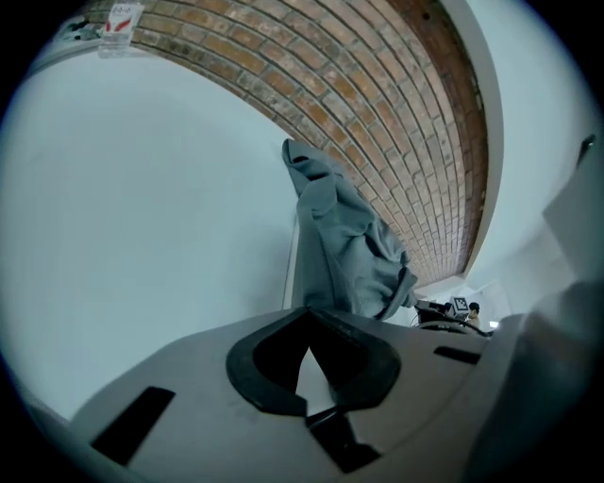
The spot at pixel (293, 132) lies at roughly 17 inches from the camera.
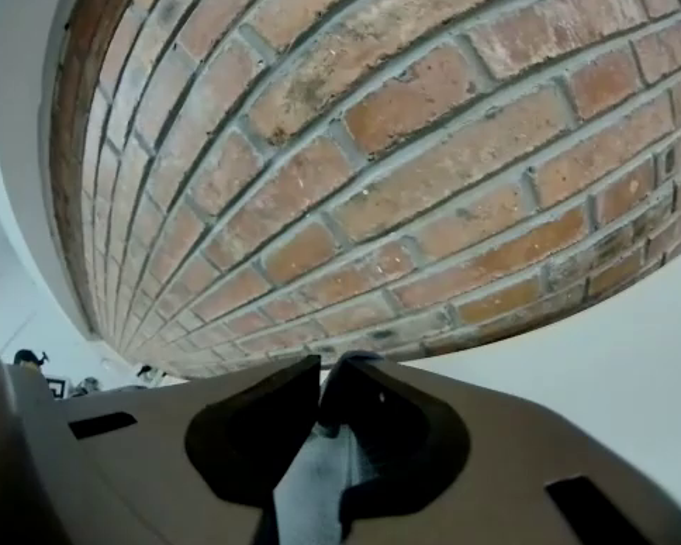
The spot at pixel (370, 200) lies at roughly 7 inches from the camera.
